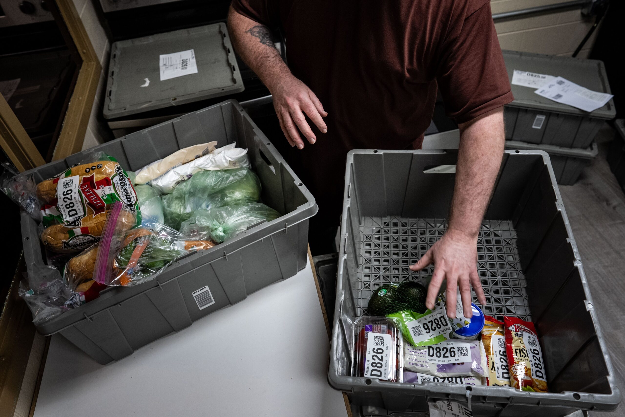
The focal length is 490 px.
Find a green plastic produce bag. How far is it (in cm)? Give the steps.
Location: (209, 193)
Edge pixels: (163, 208), (258, 179)
Size in pixels = sqrt((258 - 163)**2 + (208 - 179)**2) = 99 px
Actual size ~ 25.6 cm
Distance = focal length * actual size / size in pixels = 490 * 25.6 / 99 = 126.7 cm
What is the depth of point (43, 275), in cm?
97.3
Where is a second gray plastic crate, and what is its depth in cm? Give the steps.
Location: (199, 268)
Edge pixels: (71, 340), (281, 158)
Size in pixels = sqrt((281 - 71)**2 + (340 - 158)**2) = 278 px
Actual size ~ 61.8 cm
Distance = focal length * actual size / size in pixels = 490 * 61.8 / 278 = 108.9 cm
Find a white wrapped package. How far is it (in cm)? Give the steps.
Location: (203, 163)
Edge pixels: (151, 184), (247, 151)
Size in pixels = sqrt((247 - 151)**2 + (184 - 151)**2) = 102 px
Actual size ~ 27.8 cm
Distance = focal length * actual size / size in pixels = 490 * 27.8 / 102 = 133.5 cm
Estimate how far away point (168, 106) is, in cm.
156.3
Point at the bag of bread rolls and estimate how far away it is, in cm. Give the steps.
Location: (85, 203)
Edge pixels: (41, 237), (125, 171)
Size in pixels = sqrt((125 - 41)**2 + (237 - 171)**2) = 107 px
Actual size ~ 22.9 cm
Distance = focal length * actual size / size in pixels = 490 * 22.9 / 107 = 104.9 cm
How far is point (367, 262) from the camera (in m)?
1.235
